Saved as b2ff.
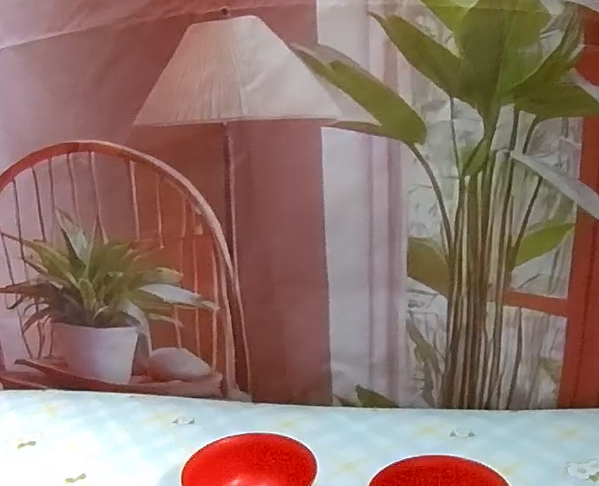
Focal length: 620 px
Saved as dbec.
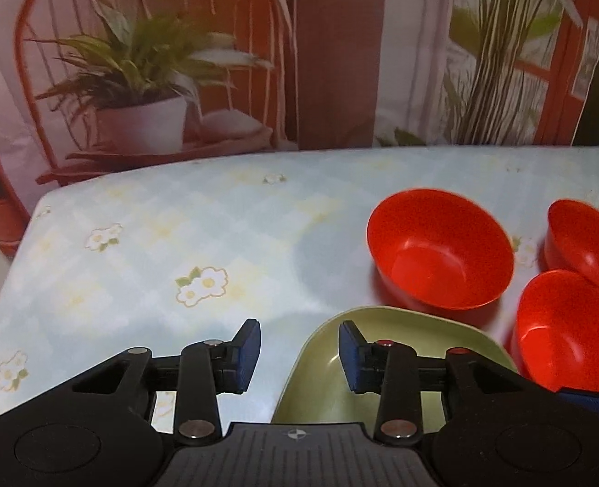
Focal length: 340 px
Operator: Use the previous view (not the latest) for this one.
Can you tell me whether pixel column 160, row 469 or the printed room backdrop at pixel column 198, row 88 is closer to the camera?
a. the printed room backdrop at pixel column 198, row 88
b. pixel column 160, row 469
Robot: b
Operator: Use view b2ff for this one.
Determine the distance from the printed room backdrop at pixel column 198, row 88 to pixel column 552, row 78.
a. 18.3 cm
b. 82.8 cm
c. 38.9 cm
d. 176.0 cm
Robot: c
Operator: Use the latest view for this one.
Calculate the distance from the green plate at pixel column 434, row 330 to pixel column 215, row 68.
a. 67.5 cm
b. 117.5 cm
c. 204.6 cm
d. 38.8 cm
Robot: d
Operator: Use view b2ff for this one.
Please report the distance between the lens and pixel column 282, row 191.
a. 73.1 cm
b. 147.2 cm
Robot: a
